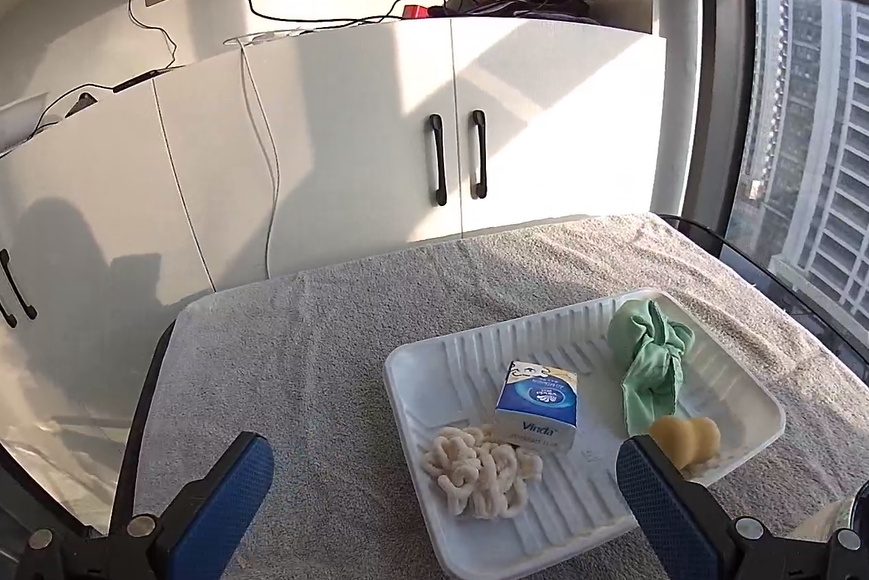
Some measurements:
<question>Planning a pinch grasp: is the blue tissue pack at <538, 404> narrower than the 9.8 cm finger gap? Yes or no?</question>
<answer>yes</answer>
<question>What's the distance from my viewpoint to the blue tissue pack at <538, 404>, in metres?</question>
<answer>0.254 m</answer>
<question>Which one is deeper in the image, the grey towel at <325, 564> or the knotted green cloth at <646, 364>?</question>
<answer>the knotted green cloth</answer>
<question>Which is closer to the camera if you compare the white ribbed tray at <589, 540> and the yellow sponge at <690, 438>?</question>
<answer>the white ribbed tray</answer>
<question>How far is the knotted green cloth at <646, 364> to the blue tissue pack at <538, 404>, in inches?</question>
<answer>3.8 in</answer>
